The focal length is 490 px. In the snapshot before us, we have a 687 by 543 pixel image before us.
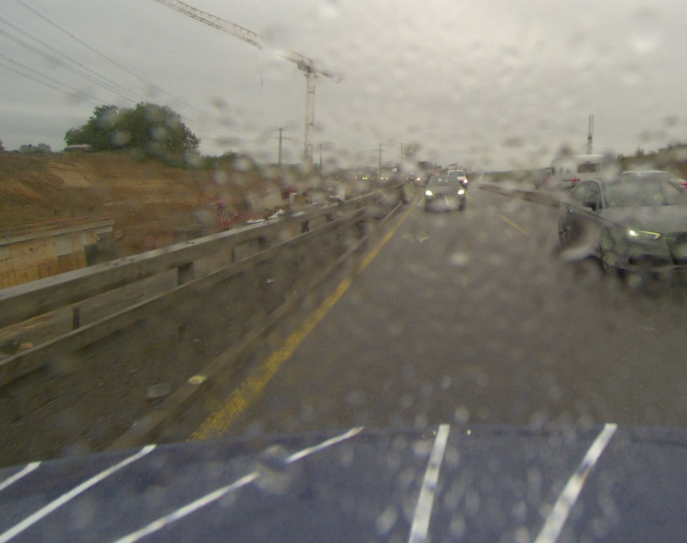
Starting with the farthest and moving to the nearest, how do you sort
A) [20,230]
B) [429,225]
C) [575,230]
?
[20,230]
[429,225]
[575,230]

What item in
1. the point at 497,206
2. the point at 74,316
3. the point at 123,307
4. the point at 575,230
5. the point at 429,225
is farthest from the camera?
the point at 497,206

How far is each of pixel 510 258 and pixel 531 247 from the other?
58.3 inches

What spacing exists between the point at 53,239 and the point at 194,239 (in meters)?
25.2

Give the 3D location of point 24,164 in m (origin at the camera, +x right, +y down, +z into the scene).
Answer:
(-48.66, -17.77, 88.66)

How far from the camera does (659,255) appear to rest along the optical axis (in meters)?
6.25

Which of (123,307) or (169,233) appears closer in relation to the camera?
(123,307)

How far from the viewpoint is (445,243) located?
38.0ft

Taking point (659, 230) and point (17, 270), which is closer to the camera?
point (659, 230)

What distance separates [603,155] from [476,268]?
80.3ft

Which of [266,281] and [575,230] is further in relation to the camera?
[575,230]

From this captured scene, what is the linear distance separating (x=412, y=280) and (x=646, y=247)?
3.56m

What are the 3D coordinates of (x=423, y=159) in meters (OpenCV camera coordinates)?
(10.69, -14.06, 61.16)

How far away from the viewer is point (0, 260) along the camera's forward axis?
49.5 meters

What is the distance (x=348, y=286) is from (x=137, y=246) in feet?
247

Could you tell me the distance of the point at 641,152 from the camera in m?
48.2

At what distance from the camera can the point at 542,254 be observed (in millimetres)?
9277

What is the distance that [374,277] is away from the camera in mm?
8304

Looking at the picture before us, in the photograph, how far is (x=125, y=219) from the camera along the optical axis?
288 ft

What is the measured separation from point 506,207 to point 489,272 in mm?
14019

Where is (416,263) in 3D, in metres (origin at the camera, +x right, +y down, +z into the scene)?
(1.48, -0.13, 9.26)

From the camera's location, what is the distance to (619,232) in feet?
21.6

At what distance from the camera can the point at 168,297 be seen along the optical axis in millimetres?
4880
